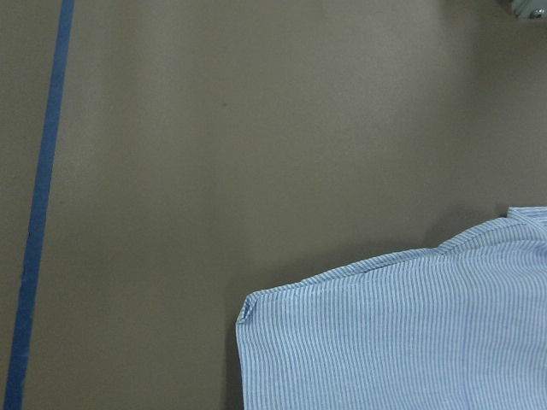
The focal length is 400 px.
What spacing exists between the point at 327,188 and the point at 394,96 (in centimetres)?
9.5

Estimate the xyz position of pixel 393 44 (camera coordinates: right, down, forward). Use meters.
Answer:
(0.096, -0.131, 0.320)

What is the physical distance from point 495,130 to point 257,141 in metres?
0.183

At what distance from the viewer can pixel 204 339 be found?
23.9cm

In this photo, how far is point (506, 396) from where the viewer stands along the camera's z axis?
23.8 cm

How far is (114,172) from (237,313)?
0.124 metres

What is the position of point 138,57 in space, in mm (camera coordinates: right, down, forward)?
(-100, -111, 293)

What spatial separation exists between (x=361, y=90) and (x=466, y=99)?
0.084 m

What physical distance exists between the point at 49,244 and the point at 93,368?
0.264ft

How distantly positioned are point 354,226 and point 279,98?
10.9cm

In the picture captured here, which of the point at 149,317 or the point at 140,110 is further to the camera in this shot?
the point at 140,110

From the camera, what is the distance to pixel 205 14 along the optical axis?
31.1 centimetres

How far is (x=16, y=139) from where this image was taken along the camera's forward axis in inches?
10.45

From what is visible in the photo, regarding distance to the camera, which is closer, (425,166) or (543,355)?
(543,355)

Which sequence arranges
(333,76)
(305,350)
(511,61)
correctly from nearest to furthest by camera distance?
(305,350), (333,76), (511,61)

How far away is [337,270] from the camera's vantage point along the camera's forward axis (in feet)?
0.814

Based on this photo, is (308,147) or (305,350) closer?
(305,350)

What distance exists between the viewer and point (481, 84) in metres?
0.317

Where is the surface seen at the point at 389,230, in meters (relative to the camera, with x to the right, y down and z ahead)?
(0.079, 0.016, 0.271)

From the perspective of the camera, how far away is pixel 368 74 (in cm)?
30.9

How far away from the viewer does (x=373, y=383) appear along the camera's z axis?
0.234m

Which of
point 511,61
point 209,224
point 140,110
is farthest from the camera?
point 511,61

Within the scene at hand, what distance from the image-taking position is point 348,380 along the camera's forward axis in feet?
0.763
